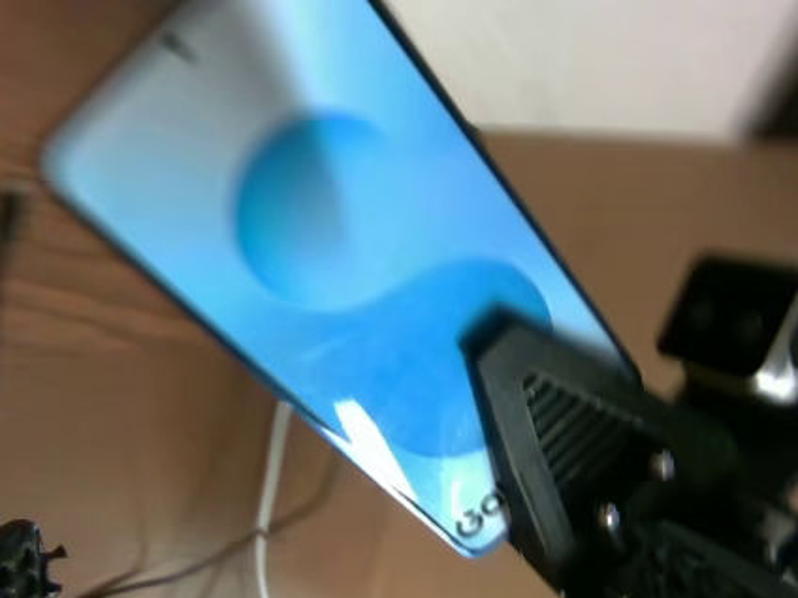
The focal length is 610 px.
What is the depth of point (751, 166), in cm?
76.6
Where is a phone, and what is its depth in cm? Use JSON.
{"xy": [270, 160], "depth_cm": 12.9}
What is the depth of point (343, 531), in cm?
83.2
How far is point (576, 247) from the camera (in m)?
0.867
